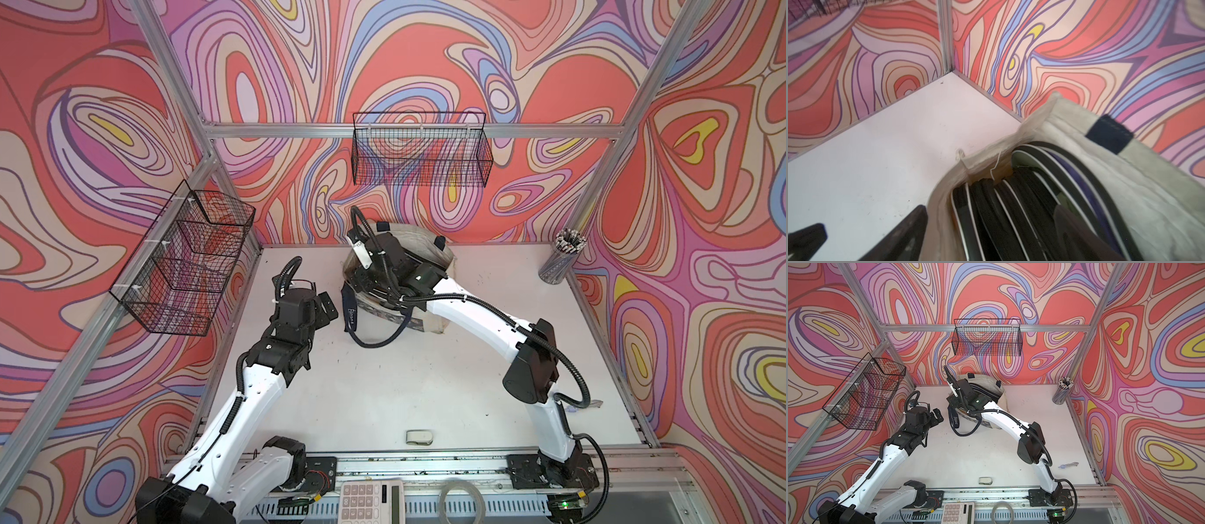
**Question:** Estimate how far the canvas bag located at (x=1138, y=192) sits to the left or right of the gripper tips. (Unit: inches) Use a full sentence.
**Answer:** Taken left-right from the claw, the canvas bag located at (x=1138, y=192) is located 6.6 inches to the right.

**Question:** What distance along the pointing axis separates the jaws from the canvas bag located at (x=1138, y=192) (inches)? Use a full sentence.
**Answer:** The forward distance from the fingertips along the tool axis to the canvas bag located at (x=1138, y=192) is 2.2 inches.

